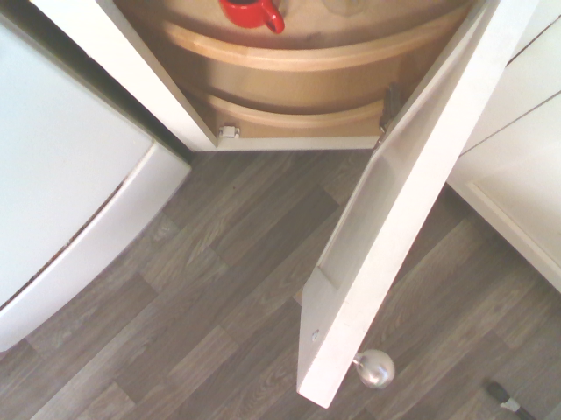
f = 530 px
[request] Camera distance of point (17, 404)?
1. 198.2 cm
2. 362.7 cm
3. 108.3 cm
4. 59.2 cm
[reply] 3
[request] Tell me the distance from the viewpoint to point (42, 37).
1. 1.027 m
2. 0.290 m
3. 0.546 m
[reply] 3
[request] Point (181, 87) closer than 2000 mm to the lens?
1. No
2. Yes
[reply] 2
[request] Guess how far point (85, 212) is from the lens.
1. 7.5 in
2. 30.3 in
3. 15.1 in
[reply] 2
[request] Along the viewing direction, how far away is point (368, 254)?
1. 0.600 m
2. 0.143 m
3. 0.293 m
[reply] 3
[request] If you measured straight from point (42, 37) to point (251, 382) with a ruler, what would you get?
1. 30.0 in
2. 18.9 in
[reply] 1
